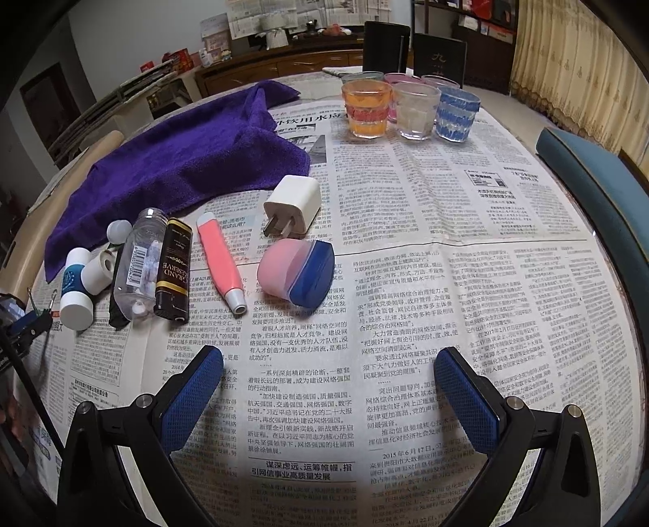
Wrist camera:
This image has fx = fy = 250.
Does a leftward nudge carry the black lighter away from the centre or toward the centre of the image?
Away from the centre
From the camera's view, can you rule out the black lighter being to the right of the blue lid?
Yes
